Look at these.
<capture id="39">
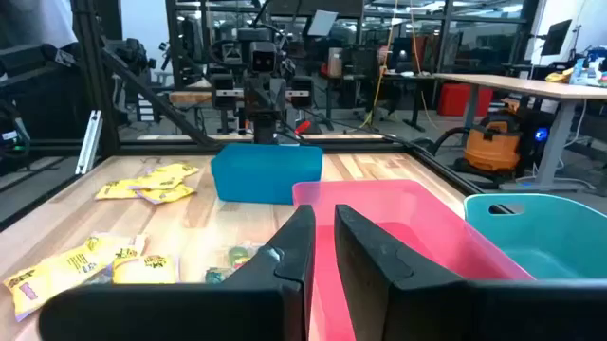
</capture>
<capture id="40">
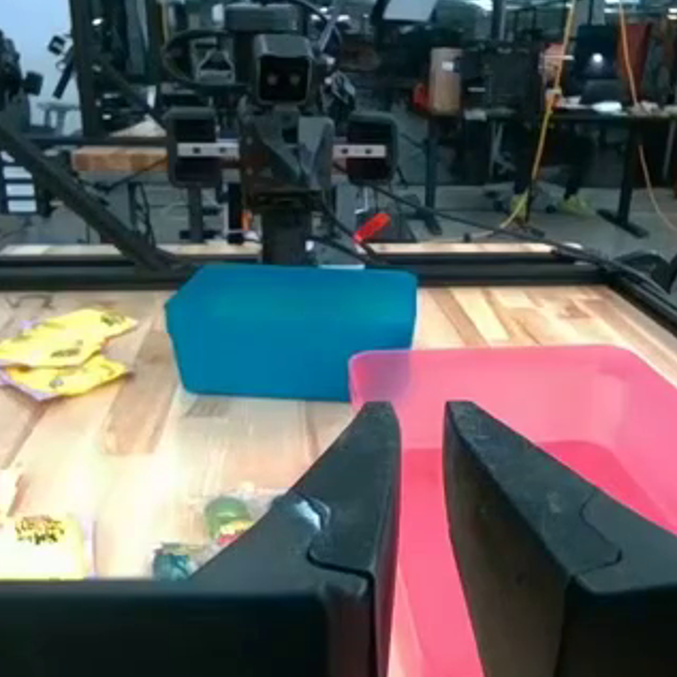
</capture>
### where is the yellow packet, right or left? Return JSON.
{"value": "left"}

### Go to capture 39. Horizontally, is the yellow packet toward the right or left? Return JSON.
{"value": "left"}

